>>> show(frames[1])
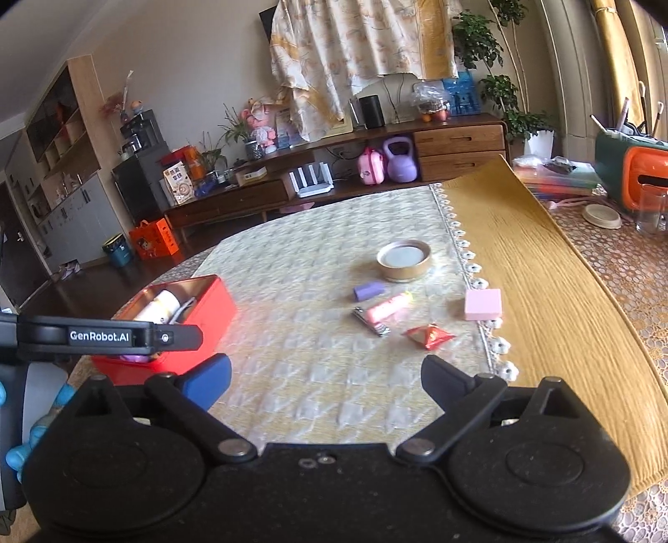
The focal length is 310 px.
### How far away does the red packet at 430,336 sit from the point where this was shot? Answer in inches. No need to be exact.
The red packet at 430,336 is at a depth of 11 inches.

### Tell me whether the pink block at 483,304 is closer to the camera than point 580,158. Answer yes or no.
yes

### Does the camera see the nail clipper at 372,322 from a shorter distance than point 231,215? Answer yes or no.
yes

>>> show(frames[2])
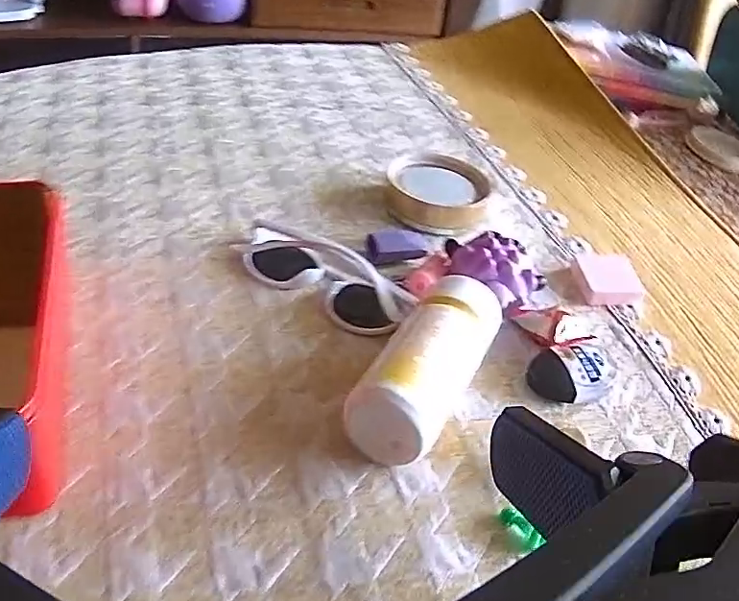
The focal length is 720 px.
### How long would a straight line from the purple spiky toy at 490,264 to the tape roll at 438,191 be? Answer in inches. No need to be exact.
As the crow flies, the purple spiky toy at 490,264 to the tape roll at 438,191 is 4 inches.

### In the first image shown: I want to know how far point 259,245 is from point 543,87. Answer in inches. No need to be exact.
The actual distance between point 259,245 and point 543,87 is close to 69 inches.

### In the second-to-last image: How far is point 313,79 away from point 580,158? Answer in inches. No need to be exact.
The distance of point 313,79 from point 580,158 is about 64 inches.

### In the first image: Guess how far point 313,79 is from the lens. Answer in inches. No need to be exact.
The picture puts point 313,79 at a depth of 63 inches.

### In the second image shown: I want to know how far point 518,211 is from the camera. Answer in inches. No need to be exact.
The distance between the lens and point 518,211 is 21 inches.

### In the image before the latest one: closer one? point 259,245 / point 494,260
Of point 259,245 and point 494,260, the shallower in depth is point 494,260.

